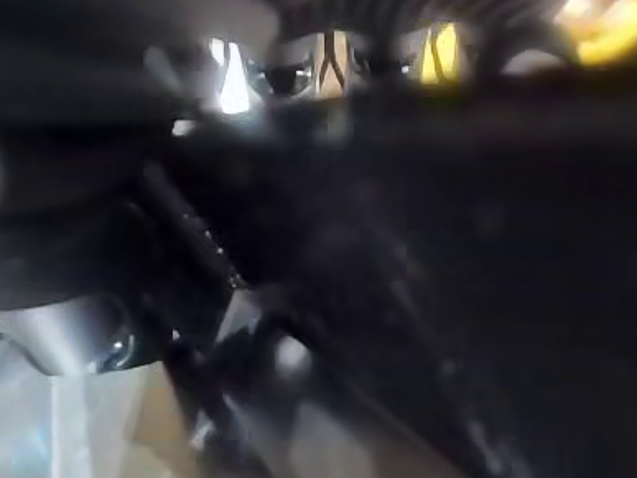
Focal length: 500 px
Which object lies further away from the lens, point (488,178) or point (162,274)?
Point (162,274).
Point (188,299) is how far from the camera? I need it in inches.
~3.3in.
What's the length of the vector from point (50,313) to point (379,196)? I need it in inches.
~1.9in.
